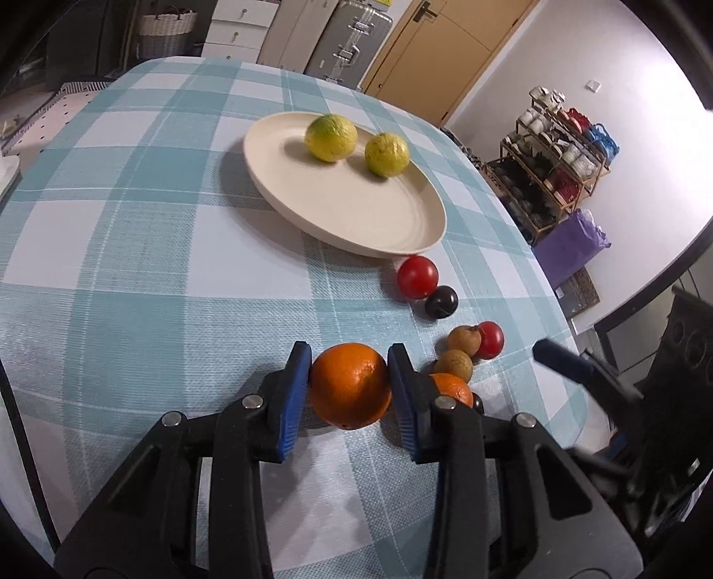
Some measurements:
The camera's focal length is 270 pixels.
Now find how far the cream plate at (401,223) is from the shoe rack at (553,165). 171.6 centimeters
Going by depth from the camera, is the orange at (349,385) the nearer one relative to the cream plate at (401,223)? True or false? true
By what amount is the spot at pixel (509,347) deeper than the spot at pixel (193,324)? 10.6 centimeters
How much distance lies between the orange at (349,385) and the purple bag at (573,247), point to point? 157.7 centimeters
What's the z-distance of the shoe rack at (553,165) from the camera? 125.4 centimeters
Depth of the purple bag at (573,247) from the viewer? 110.4 centimeters
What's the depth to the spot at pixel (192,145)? 19.3 centimeters
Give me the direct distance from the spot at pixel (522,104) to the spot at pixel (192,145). 243.3 centimeters
